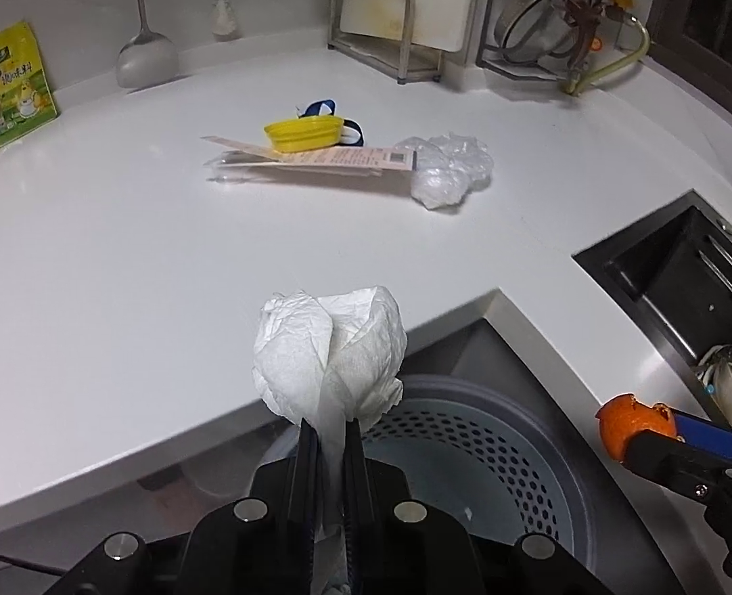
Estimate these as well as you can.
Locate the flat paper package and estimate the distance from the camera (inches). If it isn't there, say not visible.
(x=302, y=161), 13 inches
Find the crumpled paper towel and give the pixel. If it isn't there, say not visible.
(x=329, y=347)
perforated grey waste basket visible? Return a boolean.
True
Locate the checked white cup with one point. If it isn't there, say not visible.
not visible
